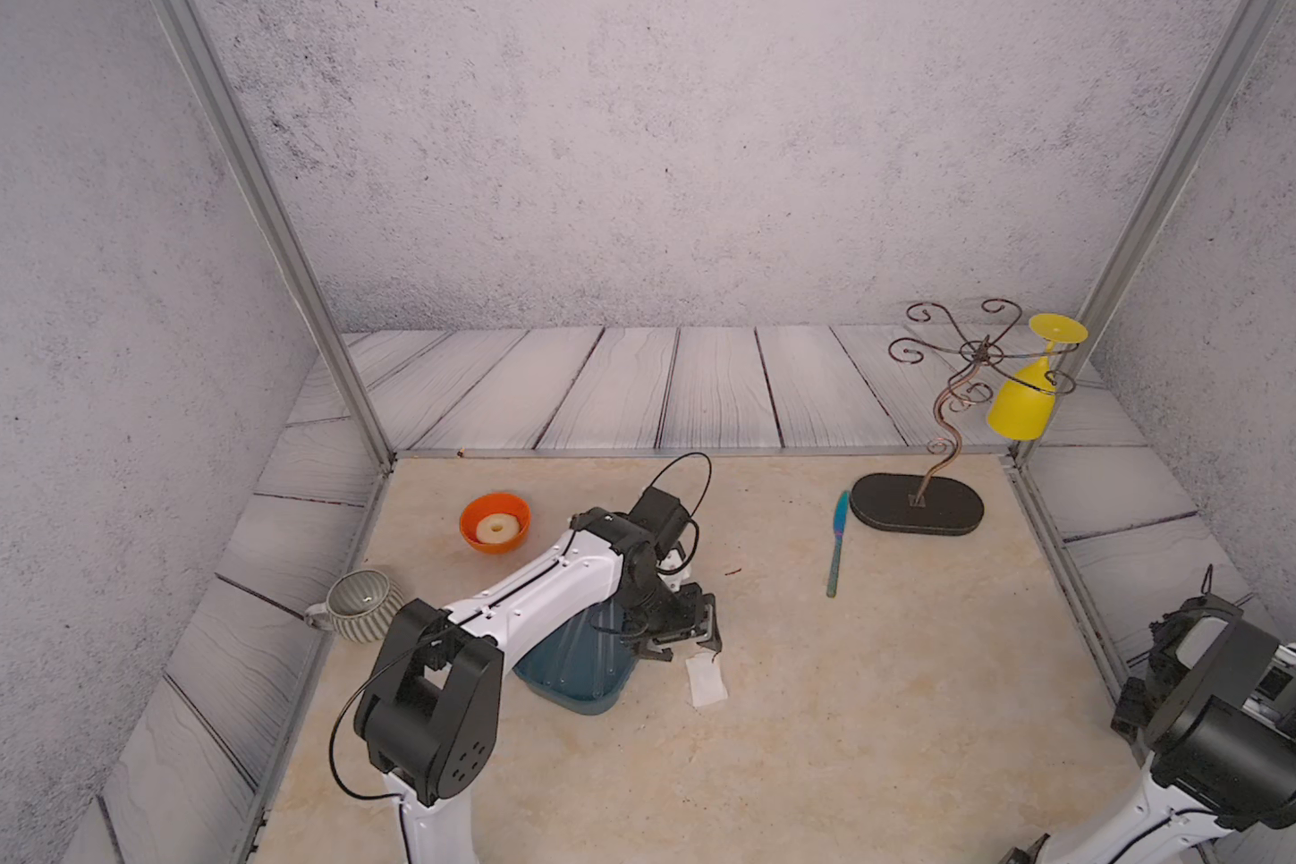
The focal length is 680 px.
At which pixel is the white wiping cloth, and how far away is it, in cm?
(705, 681), 92.9 cm
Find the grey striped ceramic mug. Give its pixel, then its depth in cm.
(349, 609), 100.8 cm
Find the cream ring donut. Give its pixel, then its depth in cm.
(492, 528), 107.7 cm
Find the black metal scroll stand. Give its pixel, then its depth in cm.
(927, 503), 113.3 cm
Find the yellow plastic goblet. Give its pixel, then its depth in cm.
(1021, 409), 99.0 cm
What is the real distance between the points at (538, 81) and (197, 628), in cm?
76.2
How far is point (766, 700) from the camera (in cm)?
92.7
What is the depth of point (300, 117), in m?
0.843
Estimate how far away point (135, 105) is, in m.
0.700
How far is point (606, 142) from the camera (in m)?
0.874
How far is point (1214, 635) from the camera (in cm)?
53.6
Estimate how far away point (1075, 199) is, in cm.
92.4
